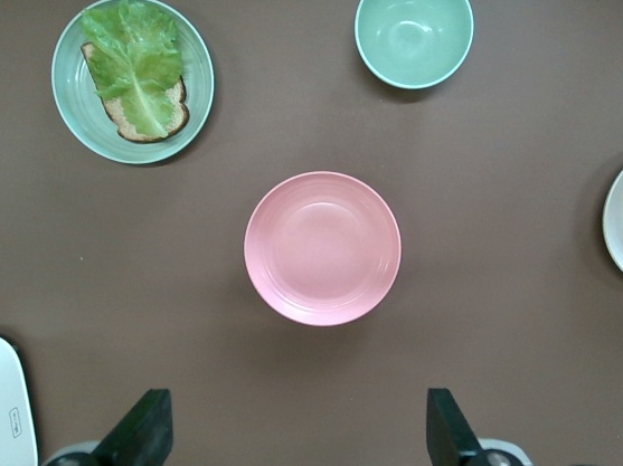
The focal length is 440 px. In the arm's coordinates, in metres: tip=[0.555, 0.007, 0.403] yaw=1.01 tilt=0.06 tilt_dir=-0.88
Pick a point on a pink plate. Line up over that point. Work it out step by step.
Pink plate: at (322, 241)
Going straight down, the gripper lands at: (326, 236)
Error right in the picture ≈ -0.005 m
Error up in the picture ≈ -0.007 m
Picture right, in the arm's axes = (cos(yaw), sin(yaw)) = (cos(1.01), sin(1.01)) = (0.532, 0.847)
Picture up, in the arm's axes = (-sin(yaw), cos(yaw)) = (-0.847, 0.532)
Move = error right × picture right + error up × picture up = -0.005 × (0.532, 0.847) + (-0.007) × (-0.847, 0.532) = (0.003, -0.008) m
New position = tip + move = (0.555, 0.007) + (0.003, -0.008) = (0.558, -0.001) m
Distance to move = √(0.003² + (-0.008)²) = 0.009 m
Lined up to begin with (within 0.02 m)? 0.009 < 0.02, so yes
